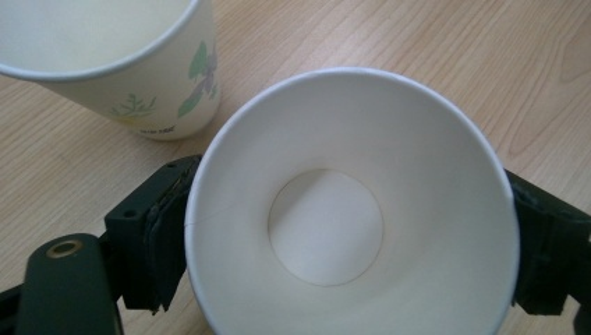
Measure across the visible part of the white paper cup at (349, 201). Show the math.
Physical size ≈ 7.7 cm
Opposite edges: (188, 201), (512, 201)
Apparent size = 512 − 188 = 324 px
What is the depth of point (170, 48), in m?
0.08
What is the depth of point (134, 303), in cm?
7.0
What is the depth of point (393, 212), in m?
0.12
